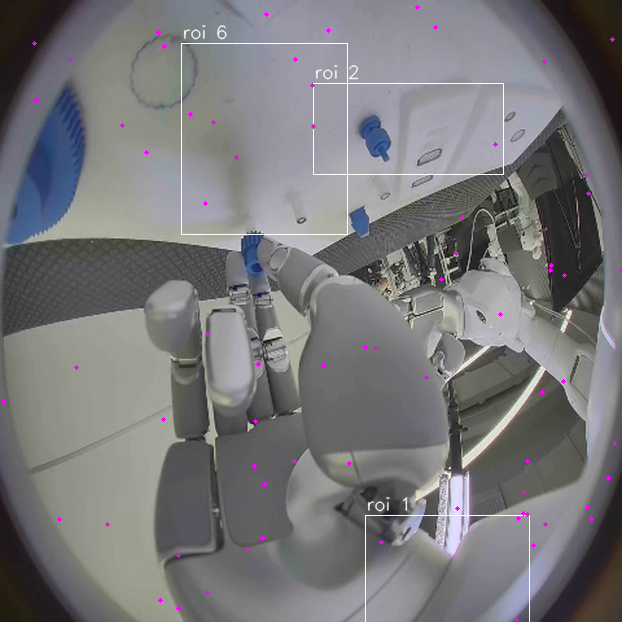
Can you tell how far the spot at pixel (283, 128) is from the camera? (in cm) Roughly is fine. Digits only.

7

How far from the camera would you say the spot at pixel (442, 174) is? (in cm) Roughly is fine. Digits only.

13

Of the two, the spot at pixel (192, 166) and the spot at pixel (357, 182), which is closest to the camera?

spot at pixel (192, 166)

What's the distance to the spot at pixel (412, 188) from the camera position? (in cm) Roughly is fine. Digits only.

15

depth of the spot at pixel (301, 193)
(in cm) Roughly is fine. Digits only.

12

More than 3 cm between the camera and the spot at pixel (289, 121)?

yes

